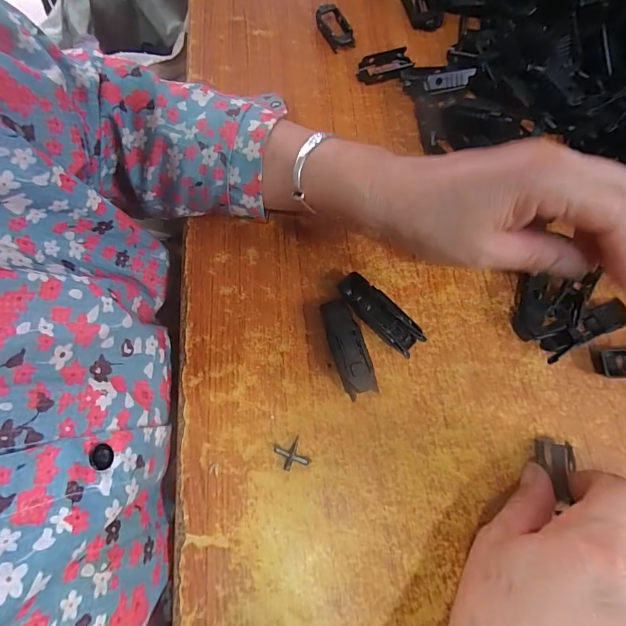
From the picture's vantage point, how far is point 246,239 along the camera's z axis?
0.299m

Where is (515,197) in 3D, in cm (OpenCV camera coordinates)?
(9.8, -5.7, 18.8)

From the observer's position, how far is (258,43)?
34.8 cm

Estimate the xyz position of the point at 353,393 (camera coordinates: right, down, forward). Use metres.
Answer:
(0.026, 0.051, 0.267)

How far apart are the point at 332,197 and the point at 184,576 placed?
0.241 metres

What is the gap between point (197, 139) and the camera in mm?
240

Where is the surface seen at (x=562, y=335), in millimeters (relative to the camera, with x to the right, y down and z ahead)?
(170, 13, 276)

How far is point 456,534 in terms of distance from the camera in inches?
9.99

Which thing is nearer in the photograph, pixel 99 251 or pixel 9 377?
pixel 9 377

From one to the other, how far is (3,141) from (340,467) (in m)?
0.251

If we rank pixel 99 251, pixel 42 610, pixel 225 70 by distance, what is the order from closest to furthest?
pixel 42 610
pixel 99 251
pixel 225 70

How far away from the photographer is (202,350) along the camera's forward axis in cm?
27.8

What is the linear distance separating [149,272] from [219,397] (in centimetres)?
10.5

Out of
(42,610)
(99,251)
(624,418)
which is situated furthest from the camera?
(624,418)

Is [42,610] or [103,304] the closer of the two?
[42,610]

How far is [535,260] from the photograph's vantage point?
21.7cm

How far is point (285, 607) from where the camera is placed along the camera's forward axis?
245mm

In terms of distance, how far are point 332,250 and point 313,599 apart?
22.0 cm

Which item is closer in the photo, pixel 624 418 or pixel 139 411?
pixel 139 411

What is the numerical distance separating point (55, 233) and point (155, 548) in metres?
0.189

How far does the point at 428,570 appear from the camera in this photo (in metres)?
0.250

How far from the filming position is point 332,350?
0.269 meters
